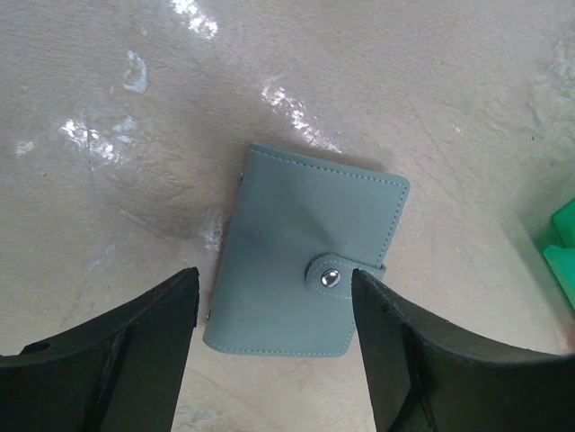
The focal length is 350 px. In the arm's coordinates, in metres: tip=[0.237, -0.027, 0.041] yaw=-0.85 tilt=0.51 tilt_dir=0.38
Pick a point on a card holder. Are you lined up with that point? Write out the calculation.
Card holder: pixel (314, 220)
Spot straight below the gripper: (269, 261)
Offset right in the picture ≈ 0.020 m
Offset up in the picture ≈ 0.020 m
Picture right, in the arm's axes = (cos(yaw), sin(yaw)) = (cos(-0.85), sin(-0.85)) = (0.660, -0.751)
Picture up, in the arm's axes = (-sin(yaw), cos(yaw)) = (0.751, 0.660)
Move = offset right × picture right + offset up × picture up = 0.020 × (0.660, -0.751) + 0.020 × (0.751, 0.660) = (0.028, -0.002) m
New position = tip + move = (0.237, -0.027) + (0.028, -0.002) = (0.265, -0.029) m
Distance to move = √(0.028² + (-0.002)²) = 0.028 m
Lined up (within 0.02 m)? 0.028 ≥ 0.02, so no
